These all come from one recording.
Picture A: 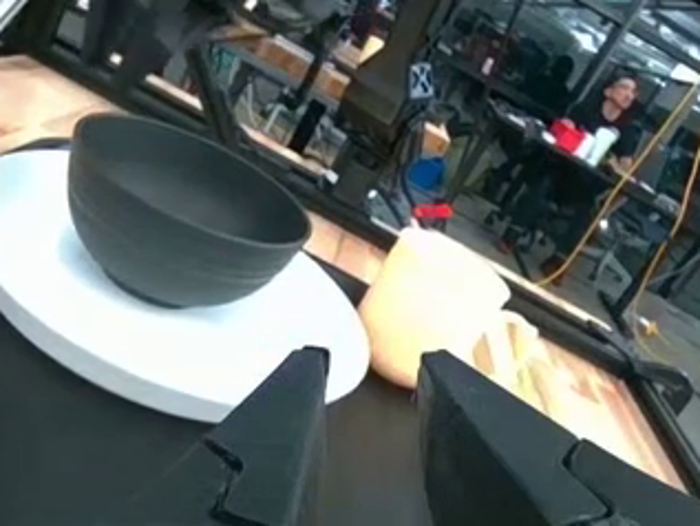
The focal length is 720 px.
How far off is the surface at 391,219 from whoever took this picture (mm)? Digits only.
783

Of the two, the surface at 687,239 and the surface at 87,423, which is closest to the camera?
surface at 87,423

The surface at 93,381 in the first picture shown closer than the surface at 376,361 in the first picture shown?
yes

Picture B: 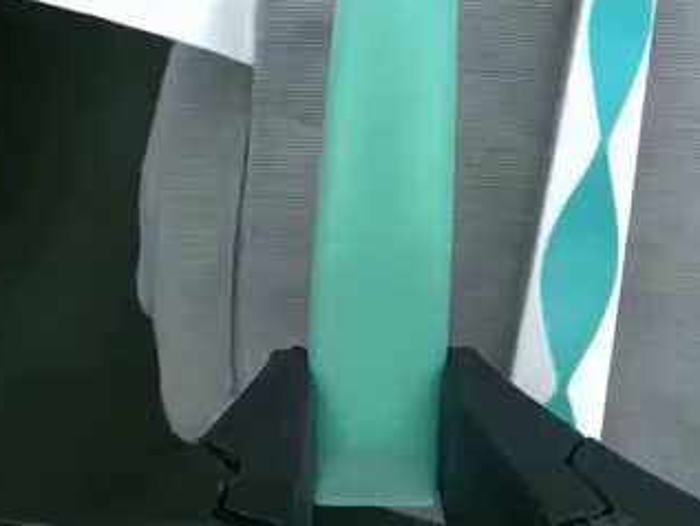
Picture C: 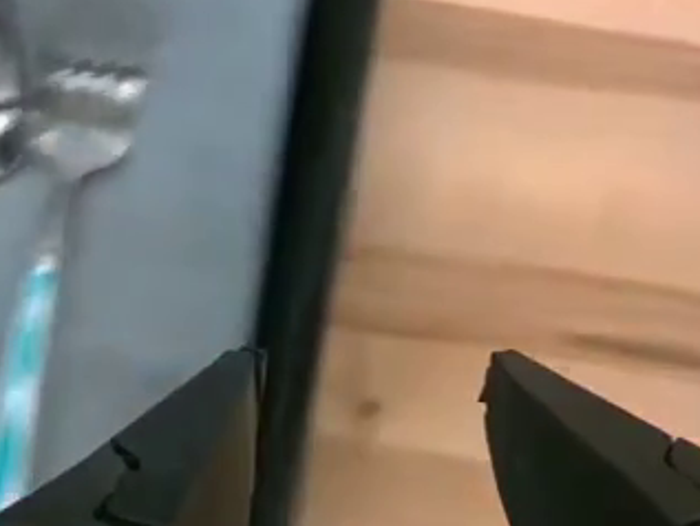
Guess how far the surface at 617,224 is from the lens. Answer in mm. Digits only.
226

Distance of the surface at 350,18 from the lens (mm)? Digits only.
217

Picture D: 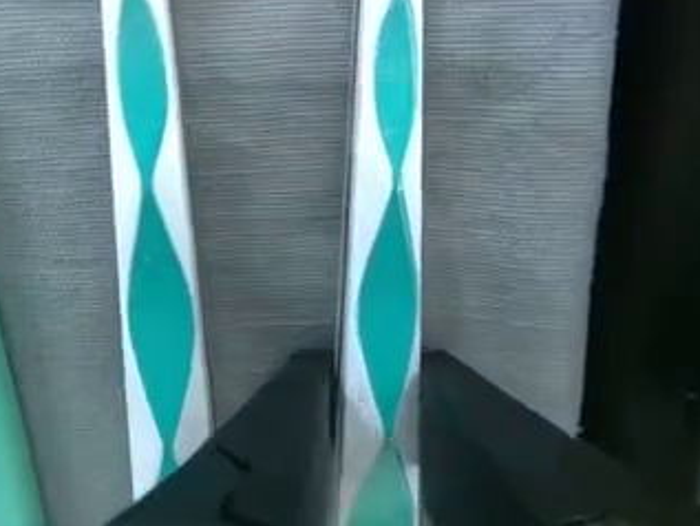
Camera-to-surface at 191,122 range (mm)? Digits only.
98

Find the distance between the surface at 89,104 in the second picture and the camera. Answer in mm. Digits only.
129

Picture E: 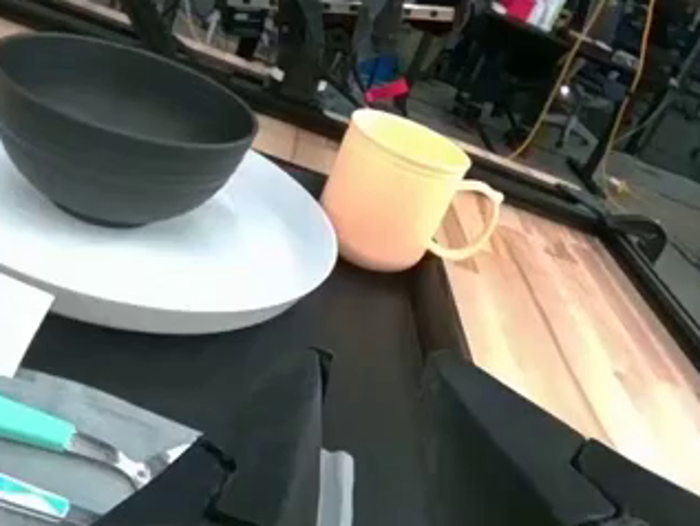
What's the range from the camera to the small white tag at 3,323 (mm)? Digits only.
281

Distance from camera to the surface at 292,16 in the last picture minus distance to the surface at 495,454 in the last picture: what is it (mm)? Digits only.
461

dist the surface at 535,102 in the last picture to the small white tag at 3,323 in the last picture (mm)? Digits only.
4409

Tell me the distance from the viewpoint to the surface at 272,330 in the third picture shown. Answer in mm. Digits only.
223

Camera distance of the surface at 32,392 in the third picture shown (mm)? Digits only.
213

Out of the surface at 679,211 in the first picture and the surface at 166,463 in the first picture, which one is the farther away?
surface at 679,211 in the first picture

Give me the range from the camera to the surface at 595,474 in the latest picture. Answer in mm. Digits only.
69

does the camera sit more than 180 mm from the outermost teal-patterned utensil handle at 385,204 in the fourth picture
no

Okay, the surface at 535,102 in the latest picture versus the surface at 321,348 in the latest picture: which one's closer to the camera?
surface at 321,348 in the latest picture

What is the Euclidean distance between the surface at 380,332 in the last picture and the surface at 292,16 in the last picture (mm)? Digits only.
252

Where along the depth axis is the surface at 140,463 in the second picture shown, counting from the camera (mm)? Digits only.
142

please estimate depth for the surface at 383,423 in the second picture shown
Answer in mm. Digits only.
98

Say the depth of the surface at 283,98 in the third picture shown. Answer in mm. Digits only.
221

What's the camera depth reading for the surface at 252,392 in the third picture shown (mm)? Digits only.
94

